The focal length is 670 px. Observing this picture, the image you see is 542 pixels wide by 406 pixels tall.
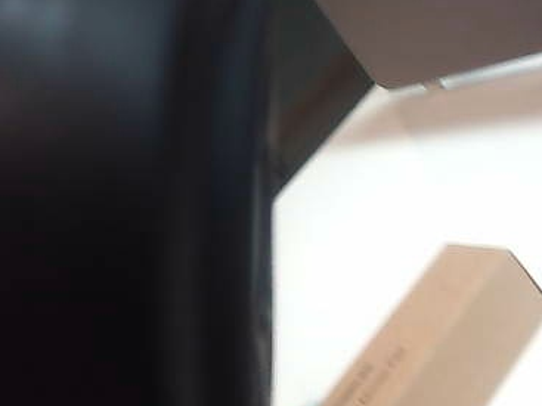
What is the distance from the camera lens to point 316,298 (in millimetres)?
742

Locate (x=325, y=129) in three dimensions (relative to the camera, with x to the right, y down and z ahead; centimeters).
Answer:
(22.9, -30.9, 281.4)

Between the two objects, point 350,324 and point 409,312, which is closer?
point 409,312

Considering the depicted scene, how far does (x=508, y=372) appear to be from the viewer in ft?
1.56

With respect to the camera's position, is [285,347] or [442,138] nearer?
[285,347]

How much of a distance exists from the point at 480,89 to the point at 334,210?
24.5 cm

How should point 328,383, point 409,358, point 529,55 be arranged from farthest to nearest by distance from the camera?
point 529,55, point 328,383, point 409,358

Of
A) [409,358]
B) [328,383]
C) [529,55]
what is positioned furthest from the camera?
[529,55]

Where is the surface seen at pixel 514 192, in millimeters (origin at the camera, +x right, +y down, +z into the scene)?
(235, -10, 642)

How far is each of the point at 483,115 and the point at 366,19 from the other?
224mm

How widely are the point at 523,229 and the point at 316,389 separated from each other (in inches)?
9.29

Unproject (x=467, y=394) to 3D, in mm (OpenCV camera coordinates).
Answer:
(136, 133, 459)

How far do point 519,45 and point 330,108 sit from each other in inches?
79.96

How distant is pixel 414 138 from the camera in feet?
2.93

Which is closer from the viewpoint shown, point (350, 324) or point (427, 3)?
point (350, 324)

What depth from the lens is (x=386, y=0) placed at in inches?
34.22

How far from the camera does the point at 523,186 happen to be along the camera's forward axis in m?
0.64

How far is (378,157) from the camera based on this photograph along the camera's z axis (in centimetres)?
92.6

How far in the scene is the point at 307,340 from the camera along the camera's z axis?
0.69m

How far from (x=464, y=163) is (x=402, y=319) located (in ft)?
1.03

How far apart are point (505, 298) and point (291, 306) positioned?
1.093 feet

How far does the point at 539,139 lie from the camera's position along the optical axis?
26.88 inches

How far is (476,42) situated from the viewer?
0.83m
